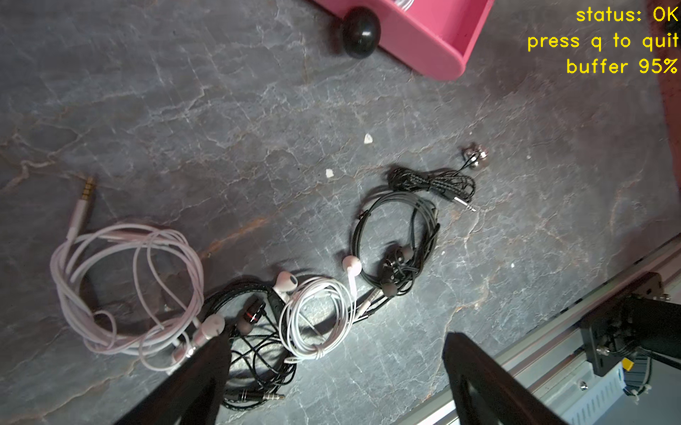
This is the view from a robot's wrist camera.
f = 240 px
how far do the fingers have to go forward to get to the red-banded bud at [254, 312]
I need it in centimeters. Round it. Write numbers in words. six centimetres
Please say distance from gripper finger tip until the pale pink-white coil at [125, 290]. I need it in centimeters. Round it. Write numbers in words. fourteen centimetres
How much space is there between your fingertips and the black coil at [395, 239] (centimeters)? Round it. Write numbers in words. fourteen centimetres
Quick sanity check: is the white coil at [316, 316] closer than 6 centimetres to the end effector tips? no
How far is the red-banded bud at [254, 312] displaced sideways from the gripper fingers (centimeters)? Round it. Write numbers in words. six centimetres to the left
